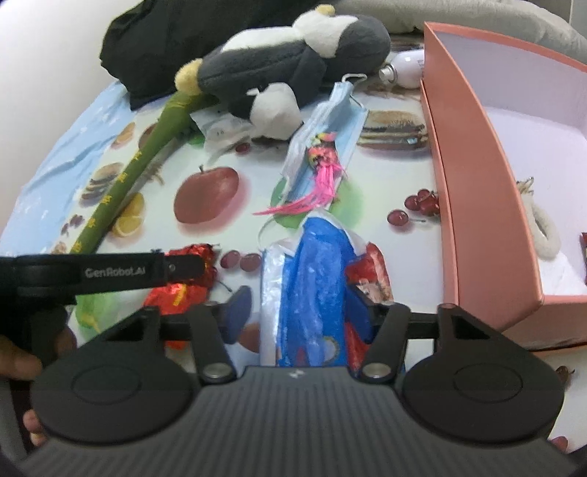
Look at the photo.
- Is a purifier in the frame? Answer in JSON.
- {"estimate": false}
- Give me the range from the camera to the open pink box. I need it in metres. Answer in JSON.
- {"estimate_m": 0.134}
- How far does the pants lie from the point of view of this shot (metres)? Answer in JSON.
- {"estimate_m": null}
